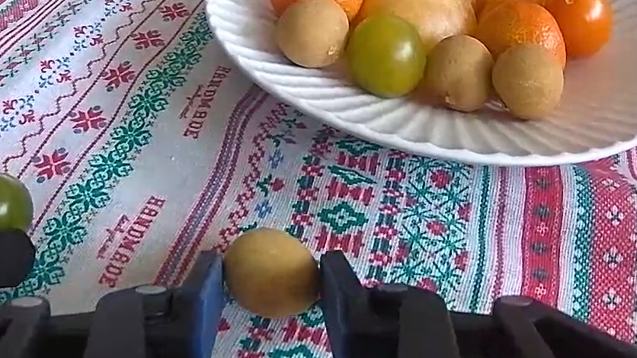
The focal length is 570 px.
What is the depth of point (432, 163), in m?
0.196
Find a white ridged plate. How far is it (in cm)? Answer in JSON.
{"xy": [627, 92], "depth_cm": 18.5}
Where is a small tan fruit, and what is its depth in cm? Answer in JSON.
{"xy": [310, 33], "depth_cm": 19.5}
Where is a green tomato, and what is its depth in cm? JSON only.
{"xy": [386, 54], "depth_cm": 19.2}
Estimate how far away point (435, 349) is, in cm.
7.6
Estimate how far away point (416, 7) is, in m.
0.211
